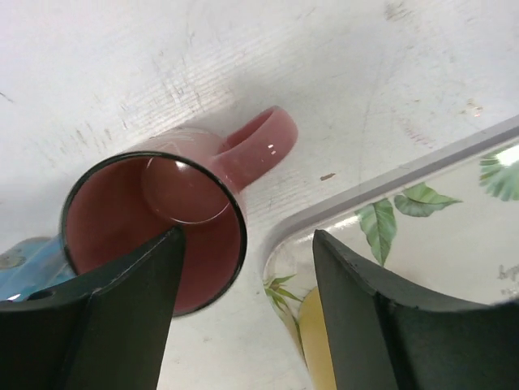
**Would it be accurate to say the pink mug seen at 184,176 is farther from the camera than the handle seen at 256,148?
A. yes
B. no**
A

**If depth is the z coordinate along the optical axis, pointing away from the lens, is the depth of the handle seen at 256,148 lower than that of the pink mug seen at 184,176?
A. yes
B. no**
A

